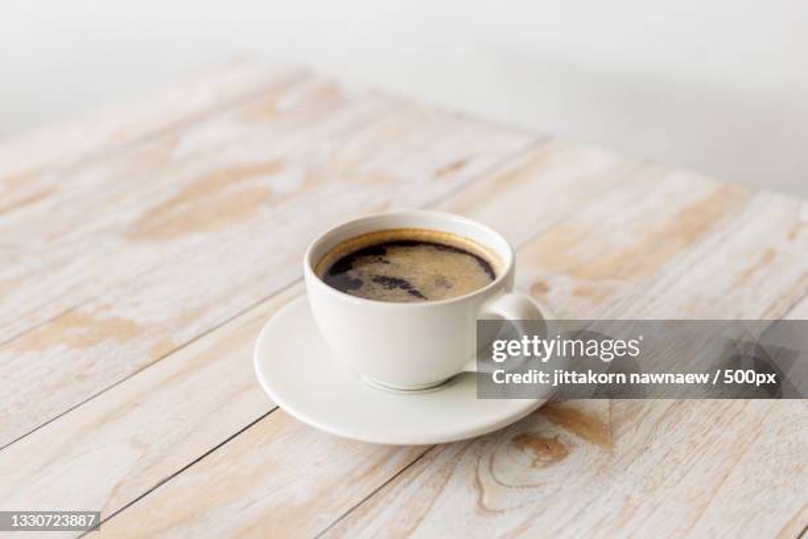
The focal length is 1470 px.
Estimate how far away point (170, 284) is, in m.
0.806
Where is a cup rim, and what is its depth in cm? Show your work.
Location: (407, 305)
Edge pixels: (304, 266), (515, 255)
Size in pixels = √((515 - 304)² + (266 - 255)²) = 211 px
True size ≈ 10.0 cm
Distance from the camera = focal length × true size / size in pixels = 1470 × 10.0 / 211 = 69.7 cm
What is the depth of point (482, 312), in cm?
67.2
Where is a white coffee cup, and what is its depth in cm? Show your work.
Location: (412, 324)
Edge pixels: (317, 321), (528, 297)
Size in pixels = √((528 - 317)² + (321 - 297)²) = 212 px
True size ≈ 9.7 cm
Distance from the camera = focal length × true size / size in pixels = 1470 × 9.7 / 212 = 67.3 cm
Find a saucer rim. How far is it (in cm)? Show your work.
Location: (374, 436)
Edge pixels: (252, 365), (527, 415)
Size in pixels = √((527 - 252)² + (415 - 365)²) = 280 px
True size ≈ 12.7 cm
Distance from the camera = focal length × true size / size in pixels = 1470 × 12.7 / 280 = 66.7 cm
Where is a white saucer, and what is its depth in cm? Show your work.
Location: (359, 400)
Edge pixels: (254, 358), (523, 416)
Size in pixels = √((523 - 254)² + (416 - 358)²) = 275 px
True size ≈ 12.8 cm
Distance from the camera = focal length × true size / size in pixels = 1470 × 12.8 / 275 = 68.4 cm
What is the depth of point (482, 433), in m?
0.665
